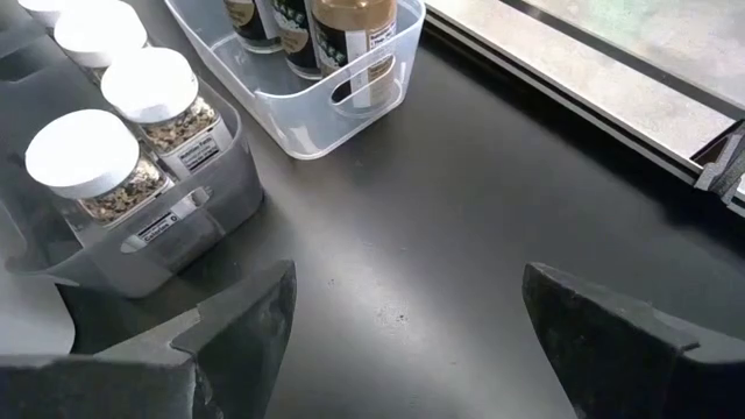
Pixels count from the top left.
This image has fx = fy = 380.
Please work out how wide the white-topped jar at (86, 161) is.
59 millimetres.
